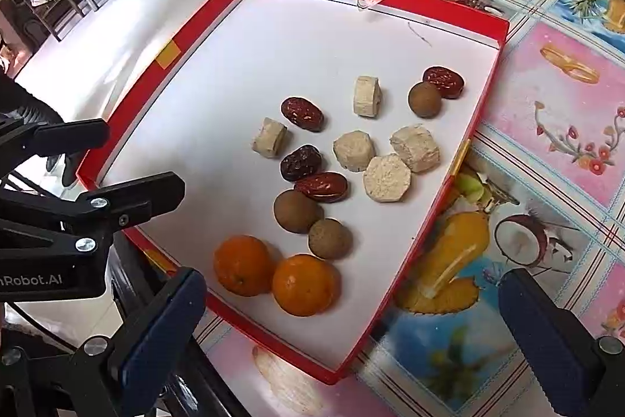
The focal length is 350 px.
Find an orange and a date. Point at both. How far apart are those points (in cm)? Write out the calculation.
Orange: pixel (307, 285), depth ≈ 17.0 cm
Date: pixel (323, 186), depth ≈ 20.4 cm
Difference in the image plane ≈ 4.9 cm
Depth difference = 20.4 − 17.0 = 3.4 cm
Total distance = √(difference in the image plane² + depth difference²) = √(4.9² + 3.4²) = 6.0 cm
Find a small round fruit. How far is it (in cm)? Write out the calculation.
Location: (329, 238)
Opposite edges: (330, 219), (330, 259)
Apparent size = 259 − 219 = 40 px
Actual size ≈ 2.2 cm
Distance = focal length × actual size ÷ apparent size = 350 × 2.2 ÷ 40 = 19.3 cm
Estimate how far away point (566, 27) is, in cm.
25.1
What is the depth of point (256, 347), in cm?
18.5
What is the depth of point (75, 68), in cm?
206.3
